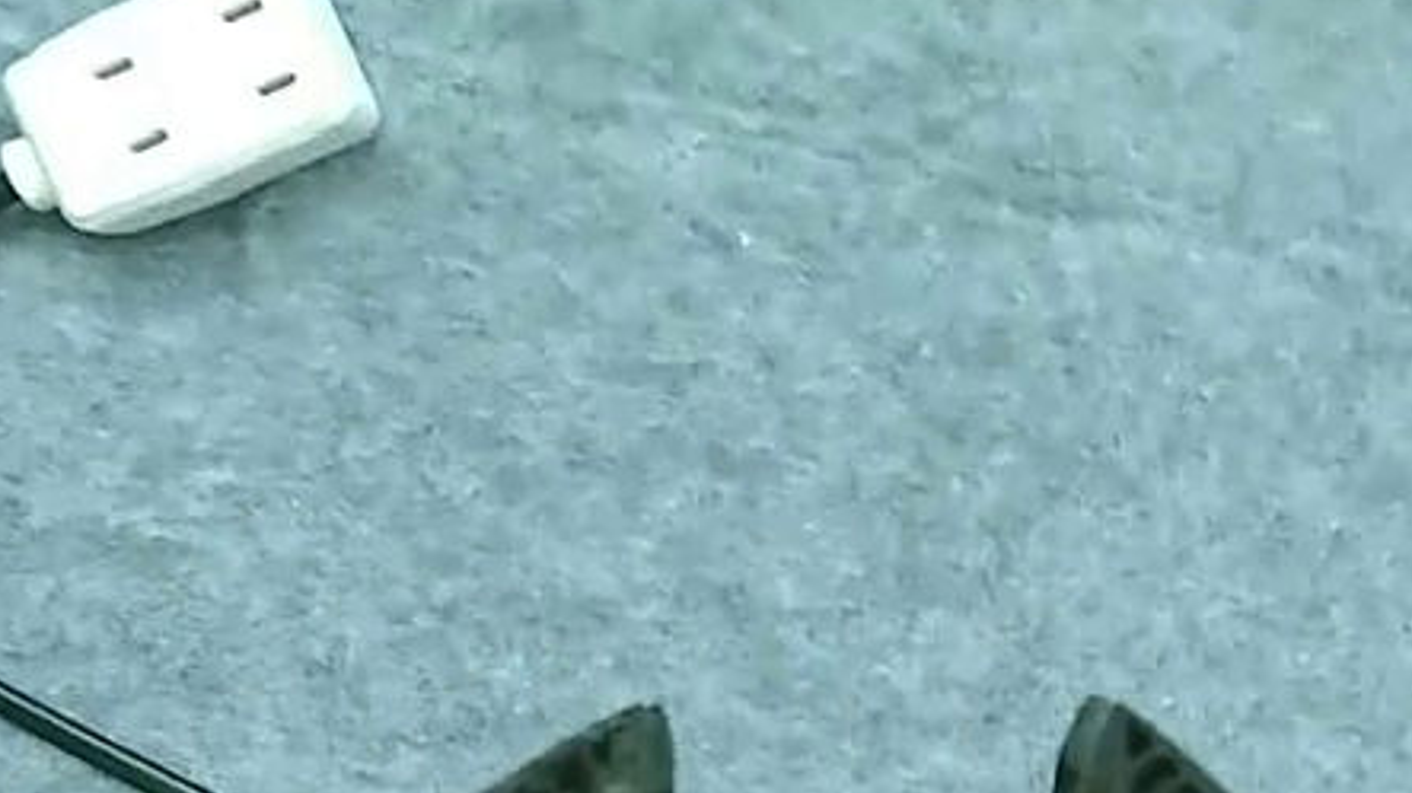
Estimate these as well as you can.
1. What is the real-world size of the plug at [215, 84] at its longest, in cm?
5.9
